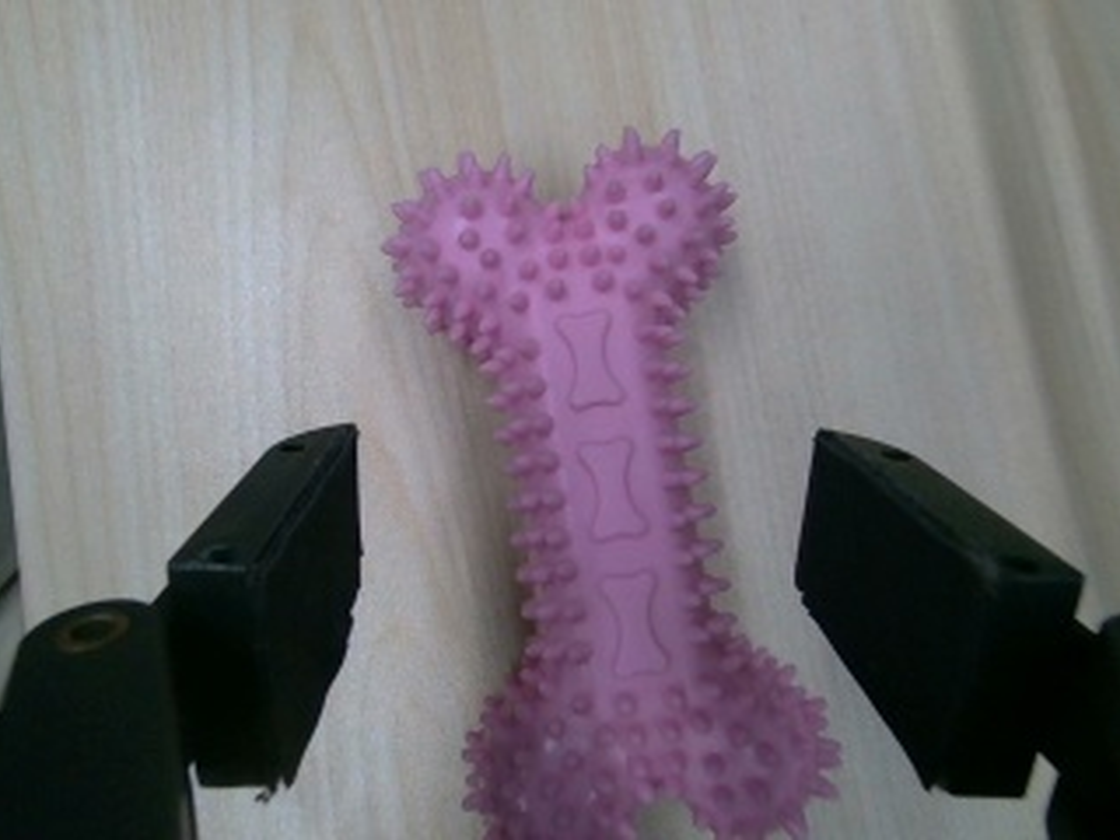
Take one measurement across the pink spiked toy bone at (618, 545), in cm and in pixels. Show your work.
Physical span: about 9.4 cm
Opposite edges: (569, 203), (655, 795)
Apparent span = sqrt((655 - 569)^2 + (795 - 203)^2) = 598 px
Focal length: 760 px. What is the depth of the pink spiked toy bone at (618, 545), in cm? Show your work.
Depth = focal length * physical span / apparent span = 760 * 9.4 / 598 = 11.9 cm
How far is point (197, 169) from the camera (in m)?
0.154
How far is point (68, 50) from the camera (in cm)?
15.6
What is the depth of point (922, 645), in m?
0.074
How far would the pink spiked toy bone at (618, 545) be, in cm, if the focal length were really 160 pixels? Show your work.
Depth = focal length * physical span / apparent span = 160 * 9.4 / 598 = 2.5 cm
